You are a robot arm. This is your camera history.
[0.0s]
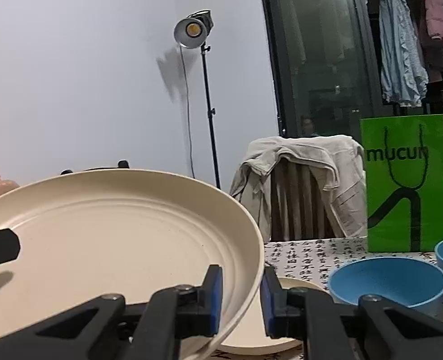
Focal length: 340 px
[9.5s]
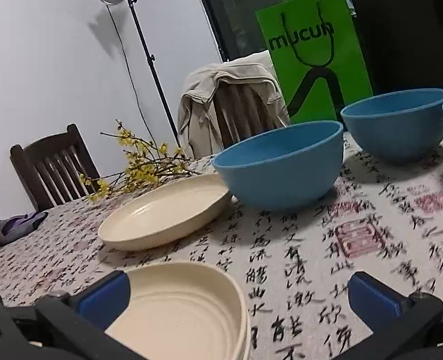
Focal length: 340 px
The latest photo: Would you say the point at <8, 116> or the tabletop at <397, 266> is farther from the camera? the point at <8, 116>
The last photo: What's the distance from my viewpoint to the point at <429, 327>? 0.07 m
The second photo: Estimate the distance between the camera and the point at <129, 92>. 1.99 m
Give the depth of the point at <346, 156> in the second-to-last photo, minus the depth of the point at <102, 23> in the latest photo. -0.56 m
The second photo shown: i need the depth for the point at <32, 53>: 1.22 m
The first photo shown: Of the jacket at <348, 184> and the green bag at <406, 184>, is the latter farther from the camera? no
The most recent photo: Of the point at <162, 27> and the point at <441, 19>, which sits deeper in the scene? the point at <162, 27>
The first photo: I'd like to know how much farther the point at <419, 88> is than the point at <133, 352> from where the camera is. 2.32 m
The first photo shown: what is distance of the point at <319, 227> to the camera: 1.37 m
